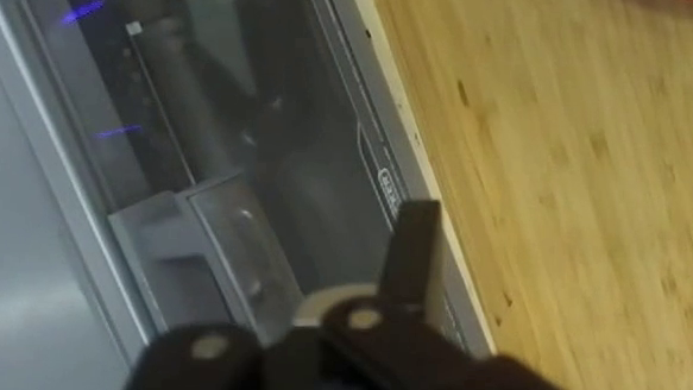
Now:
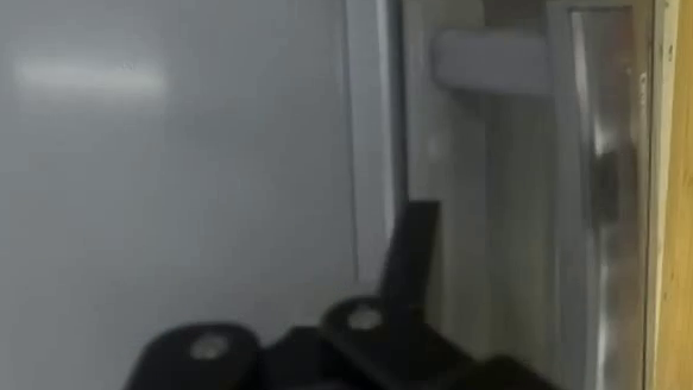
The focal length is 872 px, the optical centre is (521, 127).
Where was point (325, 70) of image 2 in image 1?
[77, 280]
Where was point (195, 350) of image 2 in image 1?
on the gripper
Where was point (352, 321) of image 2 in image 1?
on the gripper
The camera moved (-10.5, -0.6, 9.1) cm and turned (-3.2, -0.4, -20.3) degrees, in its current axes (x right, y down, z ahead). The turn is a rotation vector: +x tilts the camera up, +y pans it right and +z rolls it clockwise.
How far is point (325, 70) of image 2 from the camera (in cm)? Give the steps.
Match in image 1: (77, 280)
Lens distortion: small
Without the rotation = (77, 280) rotated by (3.2, 0.4, 20.3) degrees = (69, 70)
Parallax in x = 69 - 325 = -256 px
Pixels from centre = 69 - 521 = -452 px
Depth = (focal length * move right - pixels from centre * move ahead) / parallax = (872 * (-10.5) - (-452) * 9.1) / (-256) = (-9156 - (-4113.2)) / (-256) = -5042.8 / (-256) = 19.7 cm
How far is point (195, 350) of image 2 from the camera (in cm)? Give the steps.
Match in image 1: it moves with the camera, so can't triangulate
Estimated depth ~ 10.5 cm
